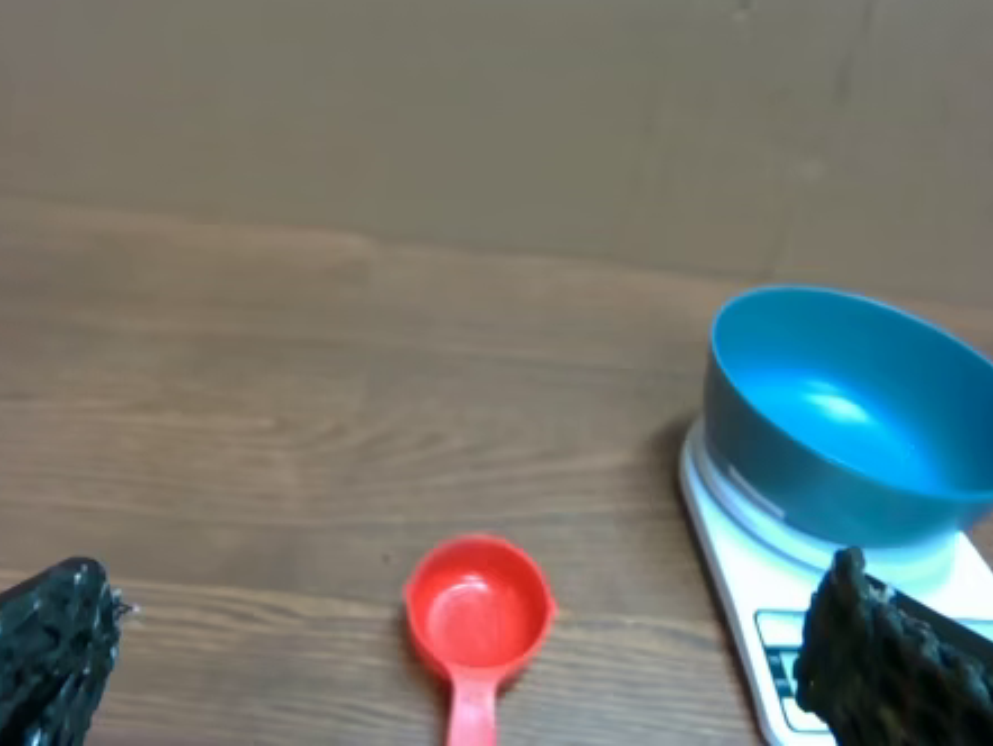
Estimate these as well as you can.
> from the fingertips, is the bright blue bowl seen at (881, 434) under 26 inches away
Yep.
> how much to nudge the hand left or right for the white scale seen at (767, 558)
Measure in inches.
6.0 inches to the right.
> How far do the arm's fingertips sit from the red measuring scoop? Measure in inches.
~10.2 inches.
